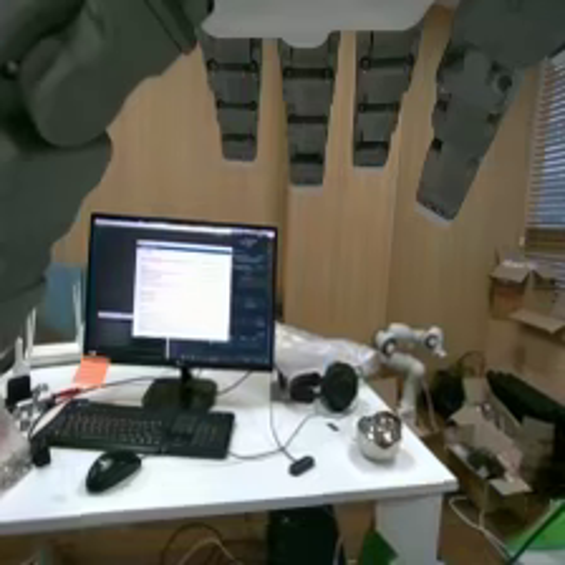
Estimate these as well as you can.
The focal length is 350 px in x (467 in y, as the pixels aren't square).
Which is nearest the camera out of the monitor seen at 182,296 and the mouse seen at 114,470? Of the monitor seen at 182,296 and the mouse seen at 114,470, the lower depth value goes to the mouse.
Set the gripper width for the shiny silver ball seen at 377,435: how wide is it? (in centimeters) Edge to edge, the shiny silver ball seen at 377,435 spans 10.6 cm.
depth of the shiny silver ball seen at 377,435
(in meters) The distance from the camera to the shiny silver ball seen at 377,435 is 0.847 m.
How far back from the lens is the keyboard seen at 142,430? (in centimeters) Along the camera's viewing axis, the keyboard seen at 142,430 is 84.2 cm out.
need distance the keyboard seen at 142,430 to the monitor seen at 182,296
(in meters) Straight-line distance, the keyboard seen at 142,430 to the monitor seen at 182,296: 0.298 m.
